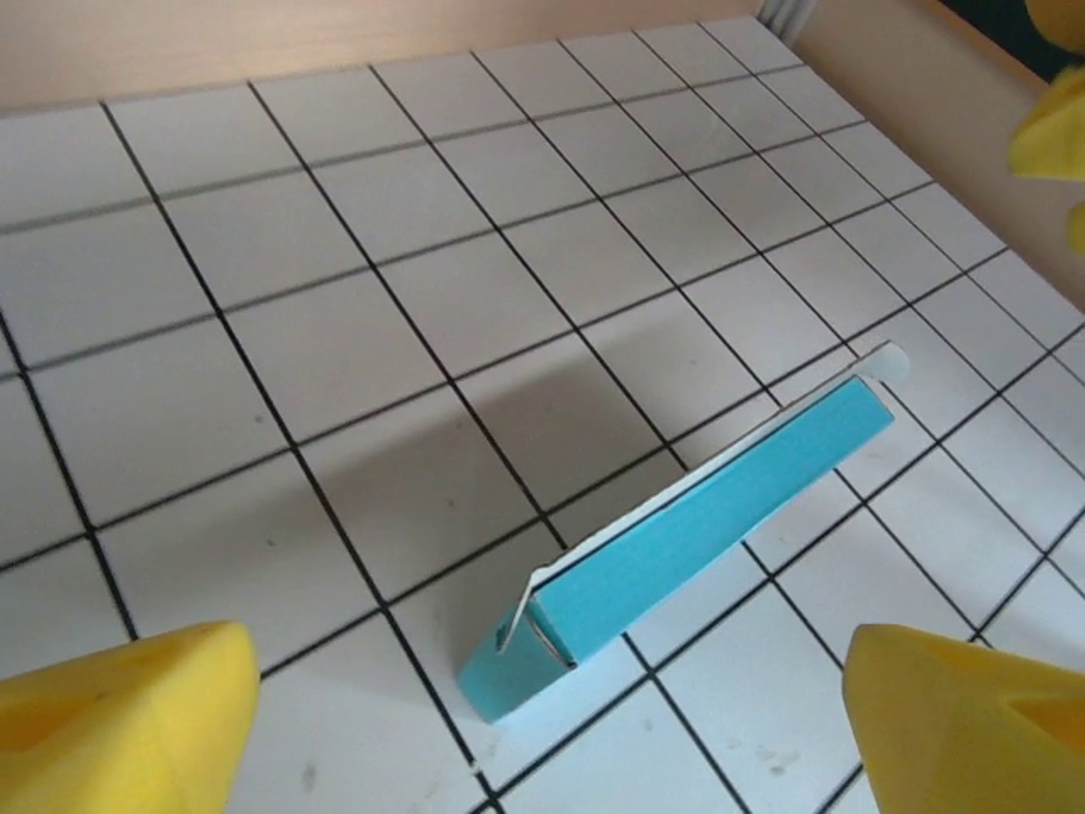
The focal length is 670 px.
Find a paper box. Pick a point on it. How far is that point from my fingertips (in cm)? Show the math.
Where the fingertips would meet: pixel (549, 655), depth ≈ 9.4 cm
Paper box: pixel (712, 524), depth ≈ 24.9 cm
Ahead = object depth − fingertip depth = 24.9 − 9.4 = 15.5 cm
Right of the fingertips ≈ 6.3 cm
Down from the fingertips ≈ 0.8 cm
Total distance = √(ahead² + right² + down²) = √(15.5² + 6.3² + 0.8²) = 16.8 cm
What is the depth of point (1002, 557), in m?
0.449
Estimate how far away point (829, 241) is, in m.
0.589
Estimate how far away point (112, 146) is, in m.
0.436
